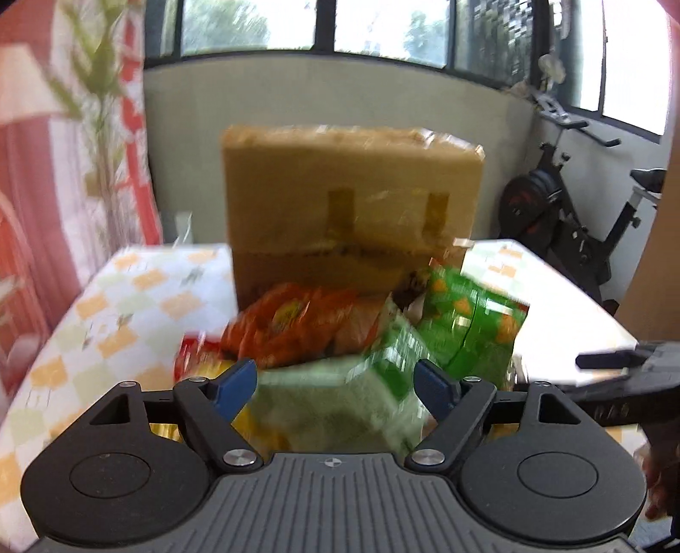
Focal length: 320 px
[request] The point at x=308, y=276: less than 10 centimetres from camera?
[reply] Nope
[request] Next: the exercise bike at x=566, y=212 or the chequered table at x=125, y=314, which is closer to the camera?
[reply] chequered table
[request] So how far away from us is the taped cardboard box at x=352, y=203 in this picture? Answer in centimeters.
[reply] 30.9
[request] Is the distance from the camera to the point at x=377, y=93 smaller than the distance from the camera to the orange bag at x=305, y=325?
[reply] Nope
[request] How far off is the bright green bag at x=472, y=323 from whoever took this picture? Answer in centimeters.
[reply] 25.9
